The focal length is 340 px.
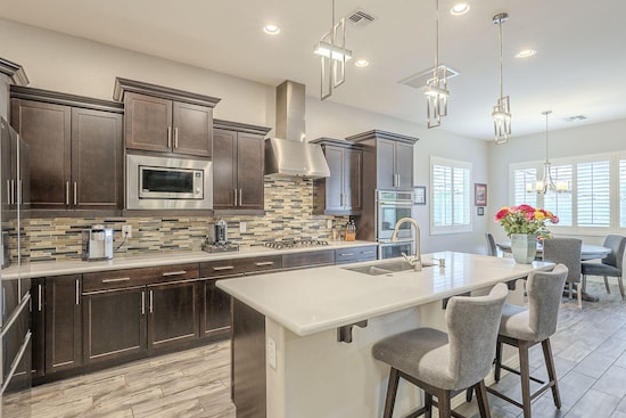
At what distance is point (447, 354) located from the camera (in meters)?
1.66

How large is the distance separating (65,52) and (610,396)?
537 centimetres

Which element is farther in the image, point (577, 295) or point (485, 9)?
point (577, 295)

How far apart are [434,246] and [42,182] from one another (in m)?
5.79

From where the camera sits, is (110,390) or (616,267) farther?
(616,267)

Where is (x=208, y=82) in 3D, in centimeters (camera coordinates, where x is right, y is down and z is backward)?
(-122, -149, -402)

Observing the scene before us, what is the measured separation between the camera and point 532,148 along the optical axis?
6.88m

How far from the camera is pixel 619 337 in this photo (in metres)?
3.41

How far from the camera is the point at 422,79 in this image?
162 inches

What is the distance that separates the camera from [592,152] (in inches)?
236

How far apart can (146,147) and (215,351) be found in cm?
206

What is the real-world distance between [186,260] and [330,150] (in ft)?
7.90

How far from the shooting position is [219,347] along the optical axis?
3.37 meters

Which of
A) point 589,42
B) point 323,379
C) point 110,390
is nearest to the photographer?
point 323,379

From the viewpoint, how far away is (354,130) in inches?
210

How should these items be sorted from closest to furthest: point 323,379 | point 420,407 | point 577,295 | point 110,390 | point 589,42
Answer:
1. point 323,379
2. point 420,407
3. point 110,390
4. point 589,42
5. point 577,295

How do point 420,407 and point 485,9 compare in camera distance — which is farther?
point 485,9

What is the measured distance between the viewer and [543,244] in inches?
178

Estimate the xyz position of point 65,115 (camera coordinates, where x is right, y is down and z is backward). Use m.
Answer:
(-2.12, -0.80, -3.00)

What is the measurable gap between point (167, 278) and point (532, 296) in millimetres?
2925

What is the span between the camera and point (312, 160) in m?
4.29

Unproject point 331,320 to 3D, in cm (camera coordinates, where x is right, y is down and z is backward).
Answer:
(8, 46, -136)

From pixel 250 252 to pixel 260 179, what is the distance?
0.88 metres
